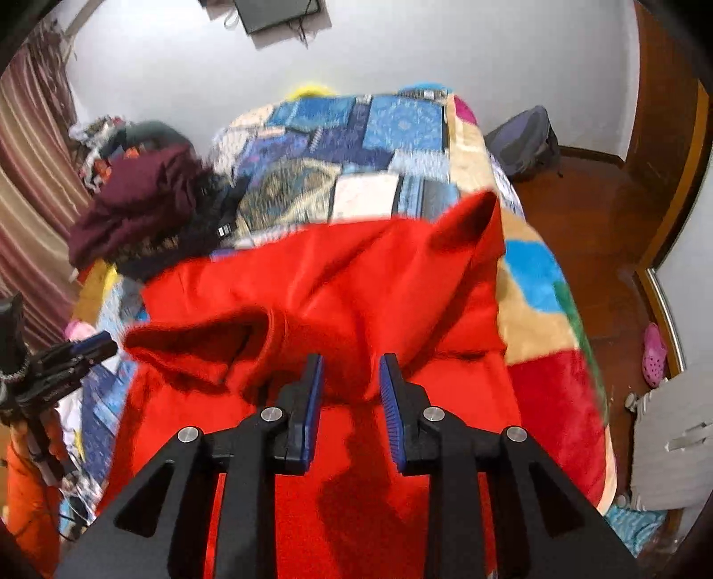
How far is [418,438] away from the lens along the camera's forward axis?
0.226 ft

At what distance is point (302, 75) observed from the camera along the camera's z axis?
3.469 ft

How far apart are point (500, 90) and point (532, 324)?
1.483 metres

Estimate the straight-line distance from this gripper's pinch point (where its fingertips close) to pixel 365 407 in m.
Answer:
0.049

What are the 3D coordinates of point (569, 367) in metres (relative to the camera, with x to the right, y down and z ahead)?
(0.181, 0.060, 0.164)

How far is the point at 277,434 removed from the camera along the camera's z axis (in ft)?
0.233

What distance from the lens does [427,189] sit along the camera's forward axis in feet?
1.024

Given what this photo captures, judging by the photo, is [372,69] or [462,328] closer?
[462,328]

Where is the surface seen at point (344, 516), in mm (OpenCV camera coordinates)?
(-2, 126, 118)

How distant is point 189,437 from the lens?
6.2cm

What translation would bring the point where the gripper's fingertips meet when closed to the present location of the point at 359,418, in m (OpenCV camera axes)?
(0.006, 0.040, 0.029)

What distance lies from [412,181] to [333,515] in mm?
354

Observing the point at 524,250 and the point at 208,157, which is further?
the point at 208,157

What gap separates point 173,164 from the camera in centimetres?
34.3

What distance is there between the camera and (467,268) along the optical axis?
18.1 centimetres

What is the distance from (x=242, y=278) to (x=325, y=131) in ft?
1.665

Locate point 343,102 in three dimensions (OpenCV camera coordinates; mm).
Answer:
(-13, -524, 614)

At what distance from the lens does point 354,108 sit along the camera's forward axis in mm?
593

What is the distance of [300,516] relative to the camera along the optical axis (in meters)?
0.122

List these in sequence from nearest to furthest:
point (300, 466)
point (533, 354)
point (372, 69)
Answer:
point (300, 466), point (533, 354), point (372, 69)

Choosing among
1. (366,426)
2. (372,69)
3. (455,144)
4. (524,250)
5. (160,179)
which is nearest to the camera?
(366,426)

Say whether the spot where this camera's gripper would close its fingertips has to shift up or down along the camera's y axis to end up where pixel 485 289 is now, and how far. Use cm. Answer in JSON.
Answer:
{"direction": "up", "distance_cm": 4.1}

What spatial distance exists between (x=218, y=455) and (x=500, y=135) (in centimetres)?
148.7

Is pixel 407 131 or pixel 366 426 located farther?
pixel 407 131

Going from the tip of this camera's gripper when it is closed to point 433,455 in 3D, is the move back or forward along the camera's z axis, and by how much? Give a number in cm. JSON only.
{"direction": "back", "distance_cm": 6.7}

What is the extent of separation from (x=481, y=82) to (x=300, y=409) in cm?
159.1

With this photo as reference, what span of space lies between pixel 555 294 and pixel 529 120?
123.2 centimetres
